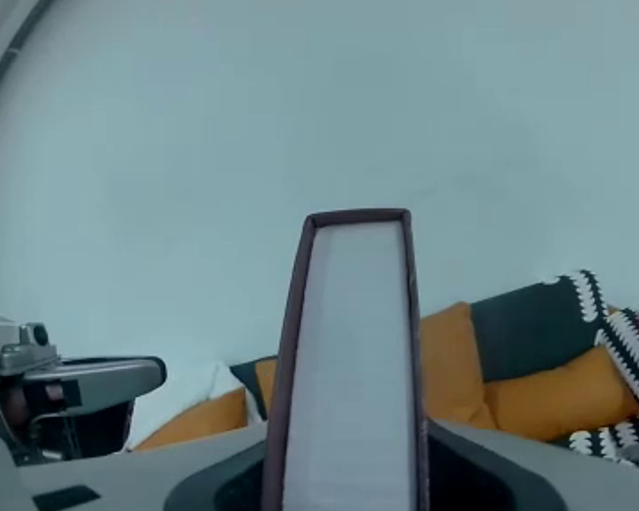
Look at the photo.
estimated depth of point x=239, y=385 (millimeters) ... 698
shallower of point x=481, y=259 and point x=205, y=93 ... point x=481, y=259
depth reading for point x=387, y=180 (millimeters) ... 609
more remote of point x=525, y=339 and point x=152, y=435 ... point x=152, y=435
spatial distance point x=205, y=93 to point x=387, y=180 (millimeters) ... 559
point x=483, y=100 distance from viewpoint (millimeters) ... 521
